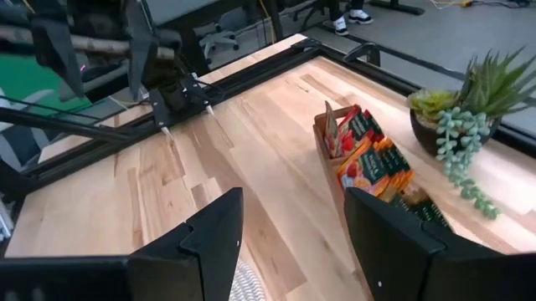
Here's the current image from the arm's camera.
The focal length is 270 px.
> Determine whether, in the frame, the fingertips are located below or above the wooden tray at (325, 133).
Below
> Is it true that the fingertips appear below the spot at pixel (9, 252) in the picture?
No
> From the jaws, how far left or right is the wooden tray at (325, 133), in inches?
Right 2.6 in
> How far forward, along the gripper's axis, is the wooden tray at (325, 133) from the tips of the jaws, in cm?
Approx. 28.6 cm
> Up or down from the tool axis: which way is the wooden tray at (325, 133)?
Down
